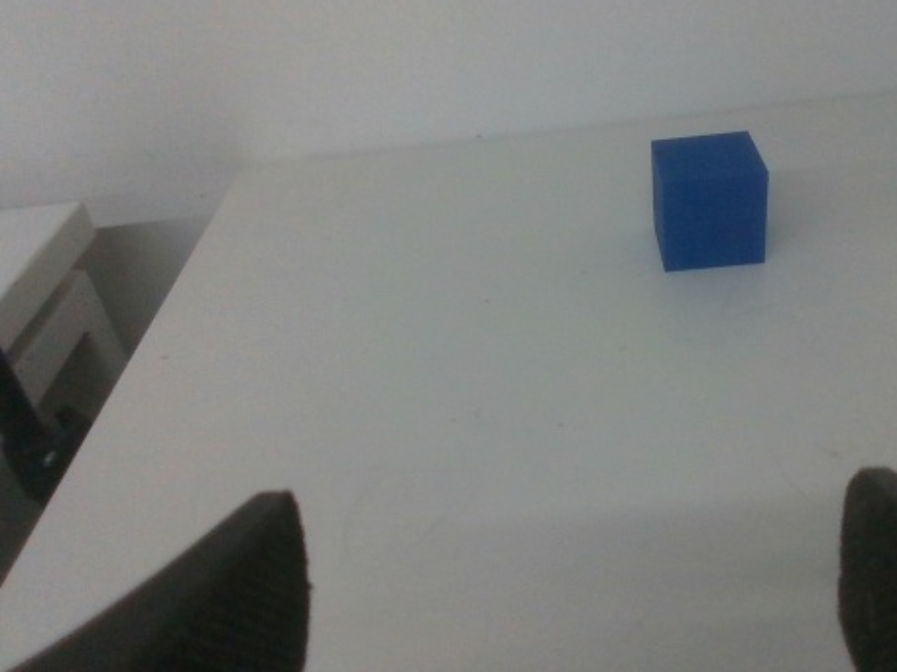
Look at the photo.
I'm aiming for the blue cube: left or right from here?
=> right
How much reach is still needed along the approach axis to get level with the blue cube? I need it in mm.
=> 313 millimetres
